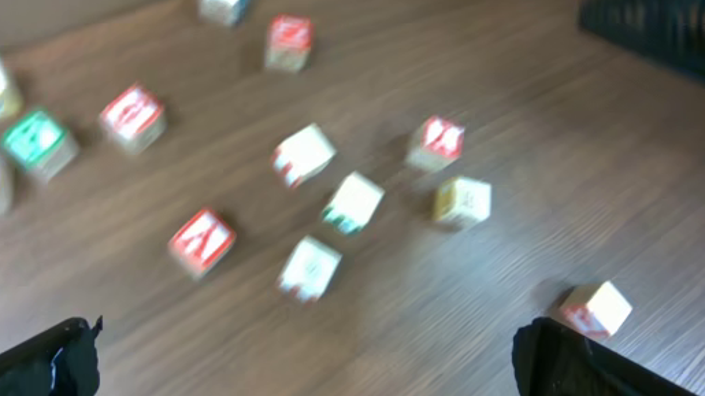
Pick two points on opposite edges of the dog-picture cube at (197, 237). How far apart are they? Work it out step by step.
Real size ≈ 3.3 cm
Endpoints: (184, 224), (219, 259)
Size in the image = √((219 − 184)² + (259 − 224)²) = 49 px
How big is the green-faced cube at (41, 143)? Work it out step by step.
Real size ≈ 3.5 cm
Endpoints: (20, 164), (60, 125)
Size in the image = √((60 − 20)² + (164 − 125)²) = 56 px
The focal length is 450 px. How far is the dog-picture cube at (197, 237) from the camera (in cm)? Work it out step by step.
Distance from the camera = focal length × real size ÷ size in the image = 450 × 3.3 ÷ 49 = 30.3 cm
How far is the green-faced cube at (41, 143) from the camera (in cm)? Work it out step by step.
Distance from the camera = focal length × real size ÷ size in the image = 450 × 3.5 ÷ 56 = 28.1 cm
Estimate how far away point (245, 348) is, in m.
0.304
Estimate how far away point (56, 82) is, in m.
0.340
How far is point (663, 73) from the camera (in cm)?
49.1
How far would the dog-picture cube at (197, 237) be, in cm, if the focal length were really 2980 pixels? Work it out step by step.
Distance from the camera = focal length × real size ÷ size in the image = 2980 × 3.3 ÷ 49 = 200.7 cm
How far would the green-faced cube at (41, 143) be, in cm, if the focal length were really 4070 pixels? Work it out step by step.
Distance from the camera = focal length × real size ÷ size in the image = 4070 × 3.5 ÷ 56 = 254.4 cm
